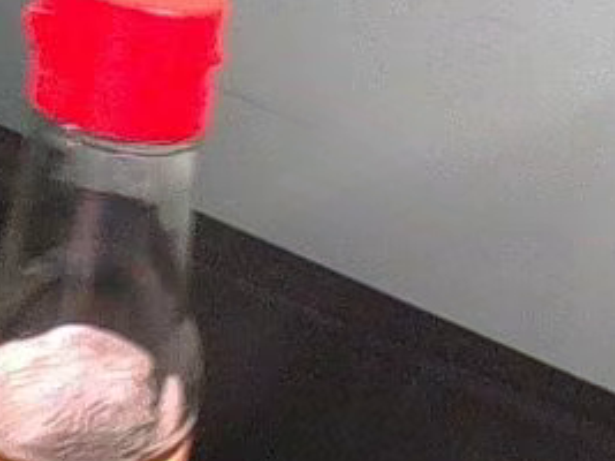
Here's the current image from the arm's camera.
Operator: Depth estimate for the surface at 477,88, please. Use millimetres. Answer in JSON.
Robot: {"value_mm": 700}
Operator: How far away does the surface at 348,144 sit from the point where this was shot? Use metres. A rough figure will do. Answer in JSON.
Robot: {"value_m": 0.76}
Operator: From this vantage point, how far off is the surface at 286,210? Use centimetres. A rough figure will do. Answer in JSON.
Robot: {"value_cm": 80}
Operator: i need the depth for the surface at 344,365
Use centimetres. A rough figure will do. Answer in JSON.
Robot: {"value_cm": 38}
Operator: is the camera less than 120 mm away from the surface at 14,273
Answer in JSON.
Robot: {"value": false}
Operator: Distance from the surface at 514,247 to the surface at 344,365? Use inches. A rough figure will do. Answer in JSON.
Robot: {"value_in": 15}
